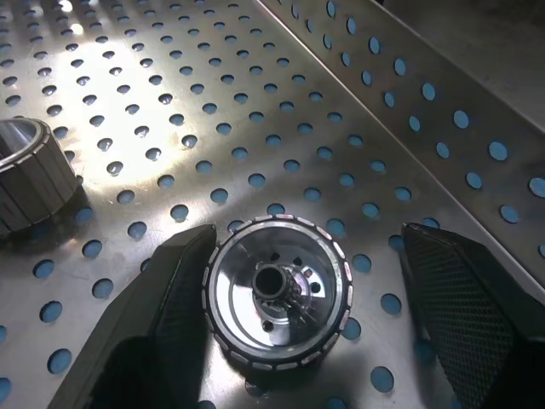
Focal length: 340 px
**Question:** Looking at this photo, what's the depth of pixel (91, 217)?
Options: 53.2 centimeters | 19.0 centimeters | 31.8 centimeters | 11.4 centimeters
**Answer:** 11.4 centimeters

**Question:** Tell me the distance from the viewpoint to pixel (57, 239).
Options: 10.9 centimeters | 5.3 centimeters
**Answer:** 10.9 centimeters

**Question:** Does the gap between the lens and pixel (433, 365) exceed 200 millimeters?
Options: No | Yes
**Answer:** No

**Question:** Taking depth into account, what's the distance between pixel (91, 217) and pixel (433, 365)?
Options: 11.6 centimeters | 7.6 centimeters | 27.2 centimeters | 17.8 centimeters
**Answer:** 11.6 centimeters

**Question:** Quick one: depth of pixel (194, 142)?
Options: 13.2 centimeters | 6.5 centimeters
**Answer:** 13.2 centimeters

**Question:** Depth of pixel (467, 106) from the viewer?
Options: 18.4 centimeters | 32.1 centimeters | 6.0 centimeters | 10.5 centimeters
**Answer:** 10.5 centimeters

